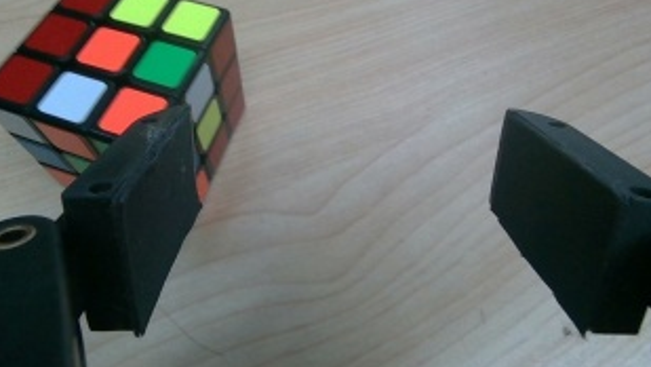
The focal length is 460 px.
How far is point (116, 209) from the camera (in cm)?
6.6
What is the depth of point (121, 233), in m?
0.068
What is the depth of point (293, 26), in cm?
21.8
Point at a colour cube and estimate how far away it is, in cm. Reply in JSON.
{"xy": [125, 53], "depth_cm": 13.6}
